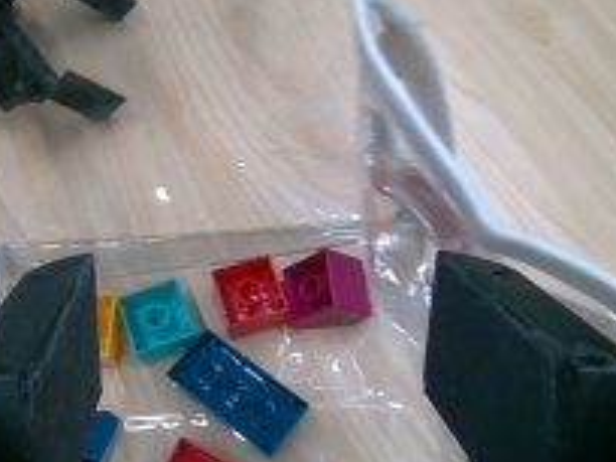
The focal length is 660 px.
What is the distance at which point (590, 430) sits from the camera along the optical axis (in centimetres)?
7.3

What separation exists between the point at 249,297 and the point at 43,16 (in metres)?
0.250

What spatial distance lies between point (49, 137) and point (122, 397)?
0.168 m

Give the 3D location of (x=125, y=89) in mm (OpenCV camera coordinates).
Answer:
(-115, -90, 404)

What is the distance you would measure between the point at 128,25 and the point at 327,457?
11.78 inches

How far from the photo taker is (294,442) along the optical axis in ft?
1.038

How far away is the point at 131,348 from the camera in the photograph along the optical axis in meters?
0.328

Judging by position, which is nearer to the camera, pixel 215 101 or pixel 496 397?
pixel 496 397

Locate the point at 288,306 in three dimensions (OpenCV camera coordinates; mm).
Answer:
(-11, 38, 332)

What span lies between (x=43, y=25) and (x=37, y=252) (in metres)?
0.170

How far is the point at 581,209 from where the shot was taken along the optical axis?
39.1 centimetres

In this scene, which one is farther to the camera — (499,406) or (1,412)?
(499,406)

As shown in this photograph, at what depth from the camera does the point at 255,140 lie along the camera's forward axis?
0.395m

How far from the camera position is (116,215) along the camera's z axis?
1.192 ft

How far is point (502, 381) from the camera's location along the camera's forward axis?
0.084 m

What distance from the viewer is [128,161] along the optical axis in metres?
0.380

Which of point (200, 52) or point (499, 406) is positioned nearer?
point (499, 406)

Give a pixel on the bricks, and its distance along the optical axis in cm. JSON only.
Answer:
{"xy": [237, 391], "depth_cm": 31.7}
